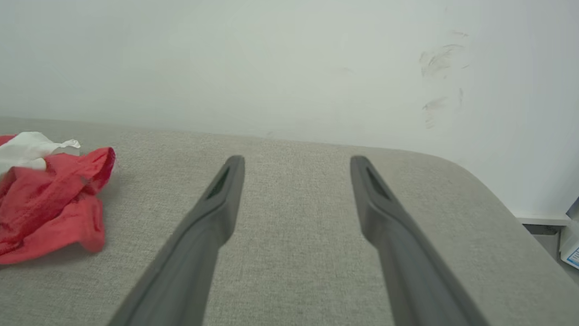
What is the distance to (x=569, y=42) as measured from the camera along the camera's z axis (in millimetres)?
492

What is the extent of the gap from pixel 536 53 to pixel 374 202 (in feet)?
2.240

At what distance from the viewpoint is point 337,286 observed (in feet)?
0.702

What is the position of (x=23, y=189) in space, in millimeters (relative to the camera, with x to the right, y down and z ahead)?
(-204, 21, 200)

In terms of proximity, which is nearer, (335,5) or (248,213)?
(248,213)

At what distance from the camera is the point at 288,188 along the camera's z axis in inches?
12.01

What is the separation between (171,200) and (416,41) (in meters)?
0.515

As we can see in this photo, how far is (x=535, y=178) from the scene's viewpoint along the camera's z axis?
0.671 meters

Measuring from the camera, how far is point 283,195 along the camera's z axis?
0.294 metres

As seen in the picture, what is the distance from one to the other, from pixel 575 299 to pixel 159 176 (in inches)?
16.96

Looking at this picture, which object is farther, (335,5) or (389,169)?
(335,5)

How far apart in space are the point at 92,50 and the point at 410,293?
0.678 m

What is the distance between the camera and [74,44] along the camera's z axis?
51.5 cm

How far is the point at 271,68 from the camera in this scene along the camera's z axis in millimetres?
535

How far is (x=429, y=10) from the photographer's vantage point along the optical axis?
472 millimetres

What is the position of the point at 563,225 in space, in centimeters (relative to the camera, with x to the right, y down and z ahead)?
(80.0, 18.4, 73.5)

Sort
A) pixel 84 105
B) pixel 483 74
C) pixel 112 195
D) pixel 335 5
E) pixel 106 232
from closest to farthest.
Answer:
pixel 106 232 < pixel 112 195 < pixel 335 5 < pixel 483 74 < pixel 84 105

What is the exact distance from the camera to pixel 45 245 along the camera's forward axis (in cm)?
19.3

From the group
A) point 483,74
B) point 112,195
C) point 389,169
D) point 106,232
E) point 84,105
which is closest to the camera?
point 106,232

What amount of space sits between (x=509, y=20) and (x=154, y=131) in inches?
26.58

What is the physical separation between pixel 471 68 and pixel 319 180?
45.2 centimetres

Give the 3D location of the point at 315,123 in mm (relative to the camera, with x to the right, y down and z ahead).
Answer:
(59, -90, 599)

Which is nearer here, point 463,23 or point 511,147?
point 463,23
